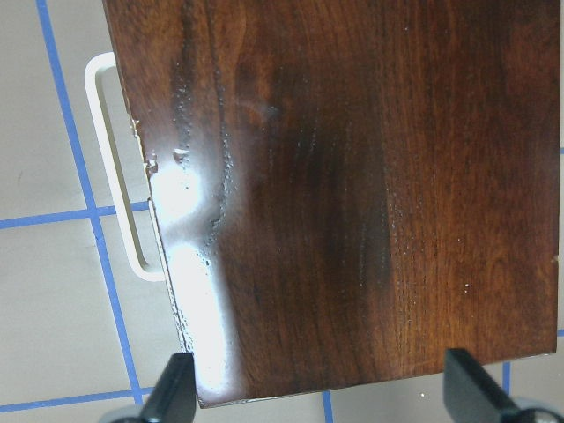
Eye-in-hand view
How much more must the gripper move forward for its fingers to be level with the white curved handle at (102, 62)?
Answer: Approx. 13.5 centimetres.
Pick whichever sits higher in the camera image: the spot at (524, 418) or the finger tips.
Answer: The finger tips.
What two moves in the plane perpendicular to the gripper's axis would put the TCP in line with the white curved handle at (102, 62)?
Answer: 13.8 centimetres to the left, 14.6 centimetres up.
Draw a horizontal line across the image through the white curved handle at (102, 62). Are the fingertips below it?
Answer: Yes.
